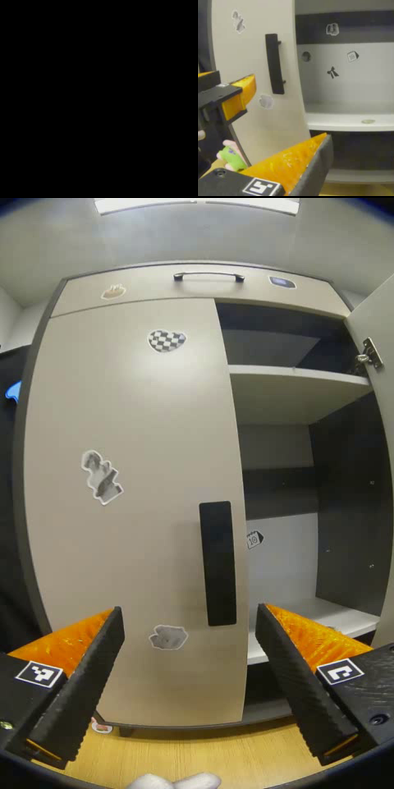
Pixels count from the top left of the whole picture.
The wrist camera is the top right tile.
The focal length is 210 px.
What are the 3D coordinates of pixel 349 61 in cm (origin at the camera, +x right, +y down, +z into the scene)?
(18.8, -14.5, 69.9)

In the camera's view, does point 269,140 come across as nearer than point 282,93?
No

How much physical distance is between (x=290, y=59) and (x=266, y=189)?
40.0 cm

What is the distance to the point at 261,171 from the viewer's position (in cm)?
11.3

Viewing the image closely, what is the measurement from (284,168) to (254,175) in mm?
20

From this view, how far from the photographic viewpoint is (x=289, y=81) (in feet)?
1.598

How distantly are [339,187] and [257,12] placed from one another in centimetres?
78.3

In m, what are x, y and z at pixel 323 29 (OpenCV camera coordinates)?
(0.089, -0.269, 0.684)

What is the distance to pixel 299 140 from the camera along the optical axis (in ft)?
1.849

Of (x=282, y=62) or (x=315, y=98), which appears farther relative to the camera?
(x=315, y=98)

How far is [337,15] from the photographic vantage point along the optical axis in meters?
0.642

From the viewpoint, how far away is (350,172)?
2.359ft

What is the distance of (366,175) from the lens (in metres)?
0.686

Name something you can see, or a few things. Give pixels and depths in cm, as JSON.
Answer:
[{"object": "small green toy", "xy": [230, 156], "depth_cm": 84.1}]

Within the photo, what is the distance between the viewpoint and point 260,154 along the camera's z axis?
2.166 feet

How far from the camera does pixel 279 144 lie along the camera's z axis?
1.975 ft

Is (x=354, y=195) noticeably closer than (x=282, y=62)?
No

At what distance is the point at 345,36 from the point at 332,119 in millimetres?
329
